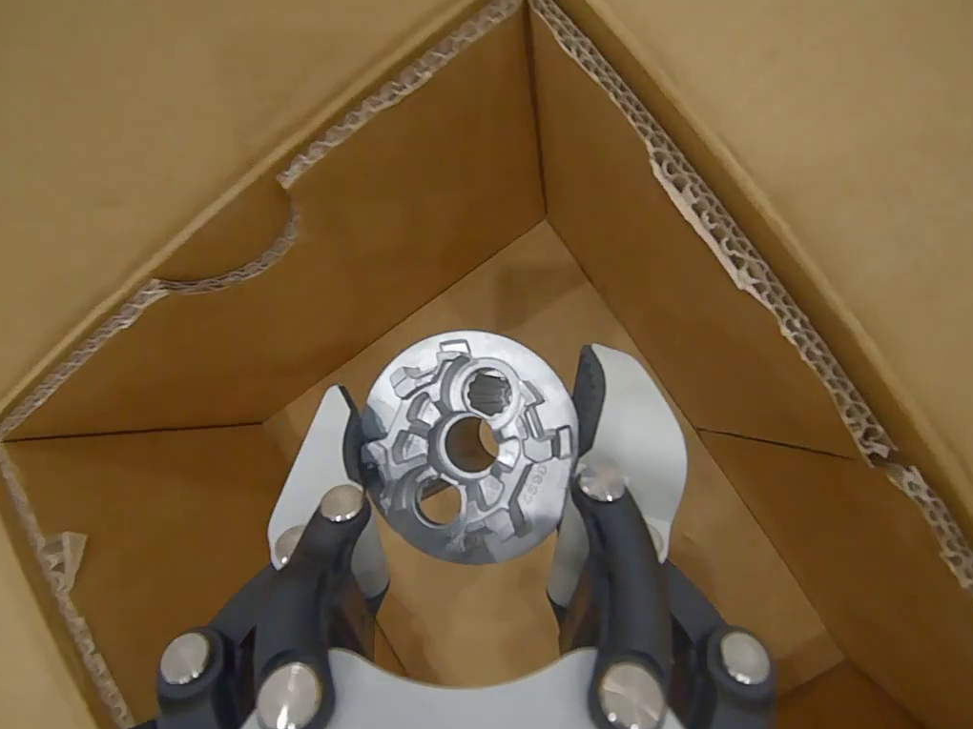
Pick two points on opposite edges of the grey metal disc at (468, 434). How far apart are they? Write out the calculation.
Physical size ≈ 6.0 cm
Opposite edges: (468, 331), (468, 563)
Apparent size = 563 - 331 = 232 px
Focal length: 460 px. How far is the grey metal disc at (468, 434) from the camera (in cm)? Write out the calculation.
Depth = focal length * physical size / apparent size = 460 * 6.0 / 232 = 11.9 cm
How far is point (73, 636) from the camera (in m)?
0.140
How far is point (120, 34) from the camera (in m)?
0.096
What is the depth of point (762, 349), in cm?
12.0
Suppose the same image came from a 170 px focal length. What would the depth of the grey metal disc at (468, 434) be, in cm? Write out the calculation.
Depth = focal length * physical size / apparent size = 170 * 6.0 / 232 = 4.4 cm
